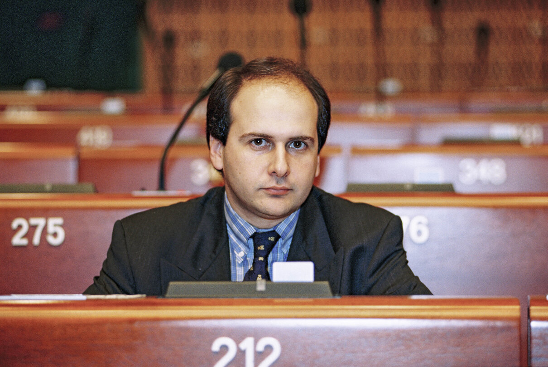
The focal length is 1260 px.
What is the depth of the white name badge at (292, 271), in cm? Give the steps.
Edges: (272, 271), (314, 271)
Actual size ≈ 6.6 cm
Size in the image = 314 − 272 = 42 px
Distance from the camera = focal length × actual size / size in the image = 1260 × 6.6 / 42 = 198.0 cm
